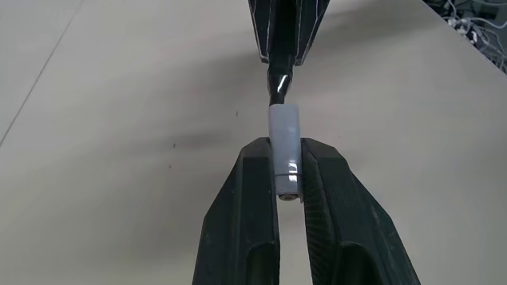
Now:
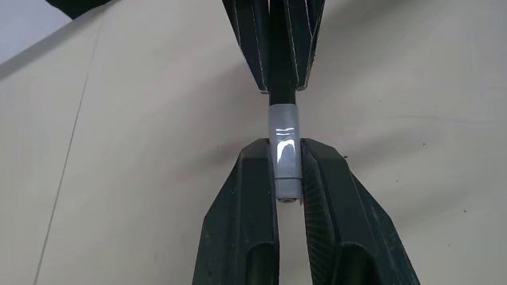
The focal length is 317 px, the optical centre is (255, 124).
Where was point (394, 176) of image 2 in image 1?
hidden
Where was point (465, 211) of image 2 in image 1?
hidden
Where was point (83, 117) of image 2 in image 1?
[57, 59]
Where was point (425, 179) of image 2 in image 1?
hidden
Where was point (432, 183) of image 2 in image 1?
hidden
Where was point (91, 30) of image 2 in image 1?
out of view
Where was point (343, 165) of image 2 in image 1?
on the gripper
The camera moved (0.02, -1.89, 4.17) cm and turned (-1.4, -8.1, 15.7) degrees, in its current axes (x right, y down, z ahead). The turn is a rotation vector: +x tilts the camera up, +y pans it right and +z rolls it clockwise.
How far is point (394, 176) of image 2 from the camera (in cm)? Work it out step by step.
In image 1: hidden, so can't triangulate
Depth by eye ≈ 15.0 cm
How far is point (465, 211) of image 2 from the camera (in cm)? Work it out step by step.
In image 1: hidden, so can't triangulate
Depth by eye ≈ 12.8 cm
